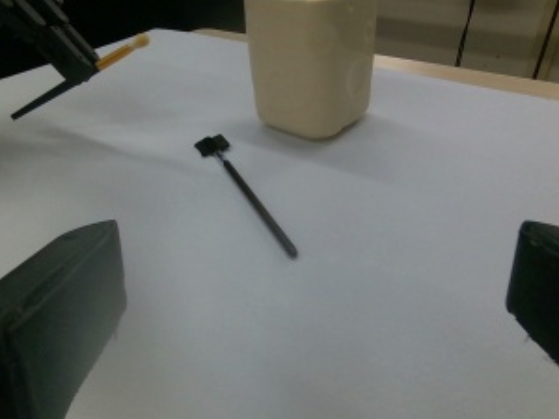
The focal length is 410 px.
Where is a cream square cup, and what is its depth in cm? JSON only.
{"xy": [310, 21], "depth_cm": 27.4}
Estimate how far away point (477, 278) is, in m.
0.212
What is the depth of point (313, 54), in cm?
28.8
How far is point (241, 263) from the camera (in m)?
0.233
